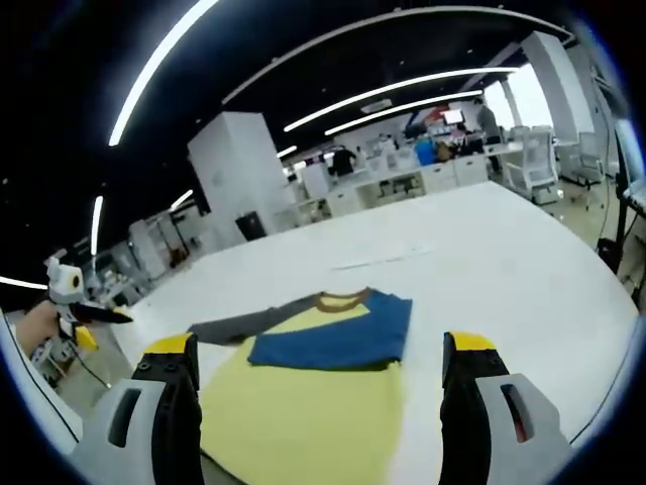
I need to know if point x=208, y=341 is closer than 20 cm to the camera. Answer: no
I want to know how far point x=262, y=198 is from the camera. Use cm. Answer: Its depth is about 309.9 cm.
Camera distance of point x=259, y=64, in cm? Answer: 203.3 cm or so.
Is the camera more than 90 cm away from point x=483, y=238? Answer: no
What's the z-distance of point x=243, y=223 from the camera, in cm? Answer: Roughly 239.4 cm from the viewpoint.
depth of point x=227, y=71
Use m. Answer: Around 1.917 m.
